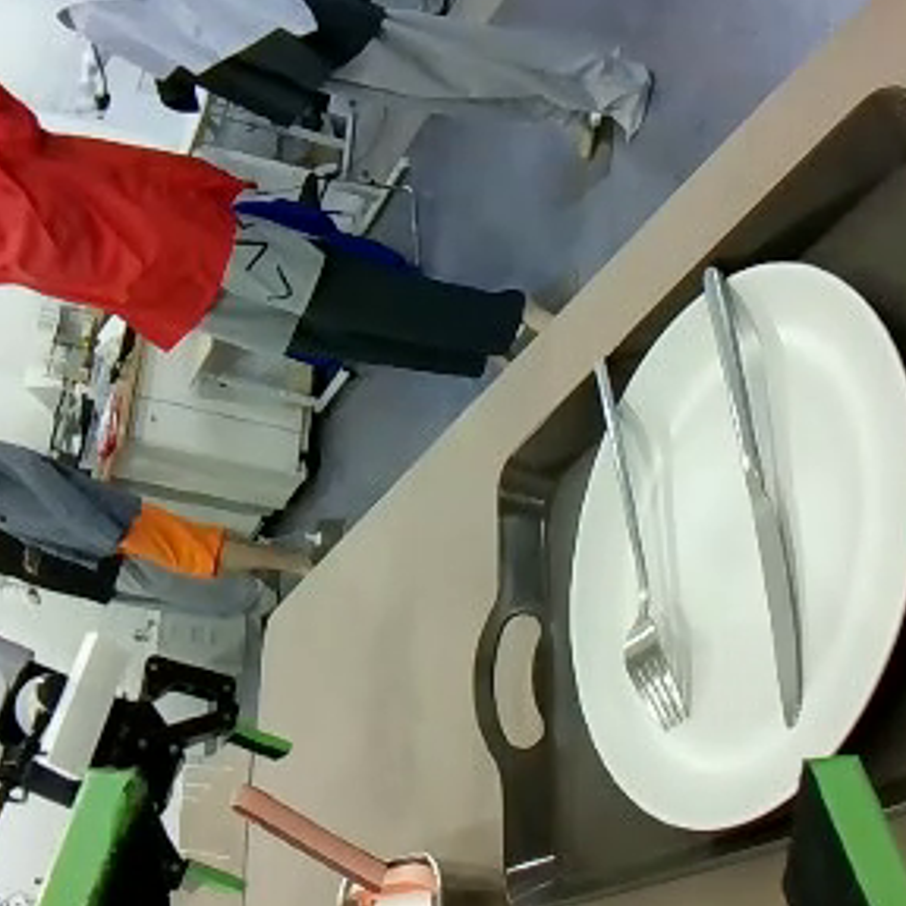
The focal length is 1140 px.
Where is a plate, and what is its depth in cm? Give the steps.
Position in the image: (832, 401)
Edges: (684, 824), (808, 265)
Apparent size = √((808 − 684)² + (824 − 265)²) = 573 px
True size ≈ 25.4 cm
Distance = focal length × true size ÷ apparent size = 1140 × 25.4 ÷ 573 = 50.5 cm
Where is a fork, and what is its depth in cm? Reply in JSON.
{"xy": [643, 652], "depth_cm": 54.5}
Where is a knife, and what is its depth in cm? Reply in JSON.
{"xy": [778, 567], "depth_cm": 47.5}
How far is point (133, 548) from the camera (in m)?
4.223
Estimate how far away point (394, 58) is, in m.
2.478
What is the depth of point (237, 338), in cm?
276.4
